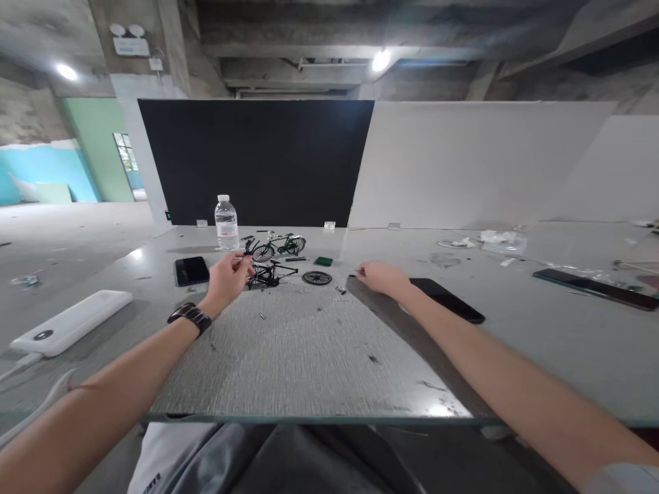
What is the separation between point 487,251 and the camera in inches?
34.64

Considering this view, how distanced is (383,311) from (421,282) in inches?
5.56

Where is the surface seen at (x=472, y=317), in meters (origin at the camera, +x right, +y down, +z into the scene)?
(0.243, 0.164, 0.461)

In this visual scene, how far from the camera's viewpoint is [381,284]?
0.46 m

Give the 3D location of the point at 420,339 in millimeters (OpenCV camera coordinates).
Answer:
(134, 191, 386)

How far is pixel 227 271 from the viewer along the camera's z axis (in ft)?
1.12

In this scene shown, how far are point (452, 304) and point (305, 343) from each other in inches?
12.09

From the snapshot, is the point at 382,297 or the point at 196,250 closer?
the point at 382,297

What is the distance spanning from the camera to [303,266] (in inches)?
22.69

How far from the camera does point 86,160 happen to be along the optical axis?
3766mm

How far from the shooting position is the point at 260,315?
1.204 ft

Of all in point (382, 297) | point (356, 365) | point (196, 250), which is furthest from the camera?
point (196, 250)

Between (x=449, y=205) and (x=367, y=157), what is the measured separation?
1.524 ft

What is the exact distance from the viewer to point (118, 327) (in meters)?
0.28

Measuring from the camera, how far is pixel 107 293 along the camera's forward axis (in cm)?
31.6

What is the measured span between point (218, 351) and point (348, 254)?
48.1cm

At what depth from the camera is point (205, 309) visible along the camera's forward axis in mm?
291

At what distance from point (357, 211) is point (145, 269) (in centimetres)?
83.0

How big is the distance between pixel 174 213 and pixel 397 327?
93.8 centimetres

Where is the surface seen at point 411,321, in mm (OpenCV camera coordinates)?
(134, 172, 423)

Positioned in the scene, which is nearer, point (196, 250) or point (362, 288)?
point (362, 288)

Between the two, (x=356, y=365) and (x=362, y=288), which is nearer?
(x=356, y=365)

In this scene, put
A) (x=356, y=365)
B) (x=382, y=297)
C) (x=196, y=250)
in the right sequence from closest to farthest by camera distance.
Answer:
(x=356, y=365)
(x=382, y=297)
(x=196, y=250)
